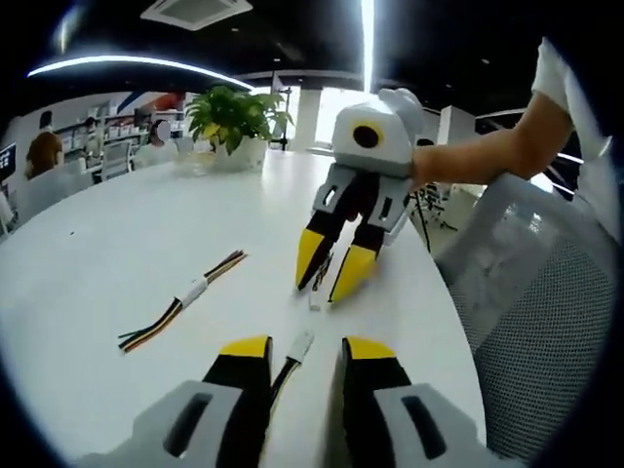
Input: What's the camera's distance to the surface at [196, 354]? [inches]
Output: 4.2in.
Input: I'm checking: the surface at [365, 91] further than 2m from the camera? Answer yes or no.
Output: Yes.
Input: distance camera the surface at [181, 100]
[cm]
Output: 422.9cm.
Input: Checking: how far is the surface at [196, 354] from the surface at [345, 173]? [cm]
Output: 20.4cm.
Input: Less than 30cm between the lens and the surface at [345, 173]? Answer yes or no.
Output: Yes.
